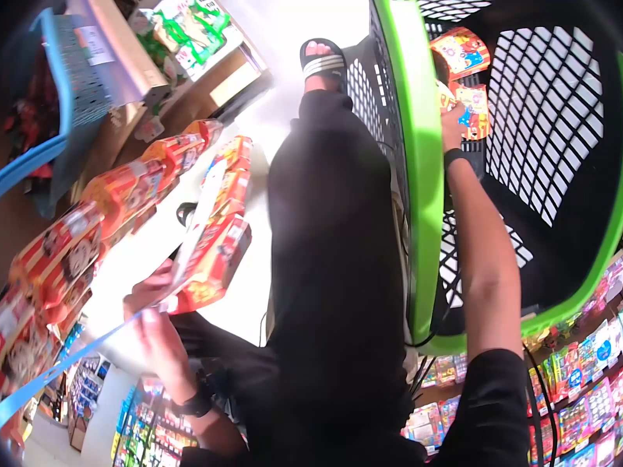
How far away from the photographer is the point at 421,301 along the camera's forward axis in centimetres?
21.6

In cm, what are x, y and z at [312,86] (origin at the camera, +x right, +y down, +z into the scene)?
(0.0, -34.6, 48.6)

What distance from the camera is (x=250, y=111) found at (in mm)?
613

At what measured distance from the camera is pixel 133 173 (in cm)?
24.0

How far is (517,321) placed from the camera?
0.158 m

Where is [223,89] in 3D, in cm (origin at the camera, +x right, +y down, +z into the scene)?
(-20.7, -34.1, 46.3)

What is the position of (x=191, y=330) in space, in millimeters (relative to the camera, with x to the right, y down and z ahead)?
(-270, 212, 457)

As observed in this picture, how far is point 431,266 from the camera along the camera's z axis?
0.192m

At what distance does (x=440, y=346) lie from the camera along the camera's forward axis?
0.255 metres

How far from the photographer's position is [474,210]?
0.239 meters

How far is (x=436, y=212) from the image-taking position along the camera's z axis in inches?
6.37

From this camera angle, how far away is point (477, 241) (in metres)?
0.224
